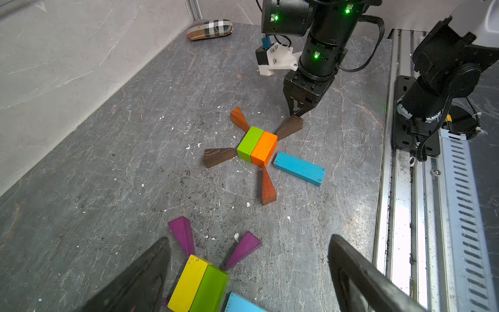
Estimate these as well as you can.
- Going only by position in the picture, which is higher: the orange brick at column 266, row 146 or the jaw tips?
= the orange brick at column 266, row 146
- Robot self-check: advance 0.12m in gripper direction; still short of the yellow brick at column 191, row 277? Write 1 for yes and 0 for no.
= 0
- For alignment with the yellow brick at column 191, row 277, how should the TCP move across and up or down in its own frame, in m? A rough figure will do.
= left: 0.08, then down: 0.16
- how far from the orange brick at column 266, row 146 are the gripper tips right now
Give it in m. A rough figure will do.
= 0.24
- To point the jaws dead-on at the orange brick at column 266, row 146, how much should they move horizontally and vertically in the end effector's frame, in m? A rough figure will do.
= right: 0.03, then down: 0.06
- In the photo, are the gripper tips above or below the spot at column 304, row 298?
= above
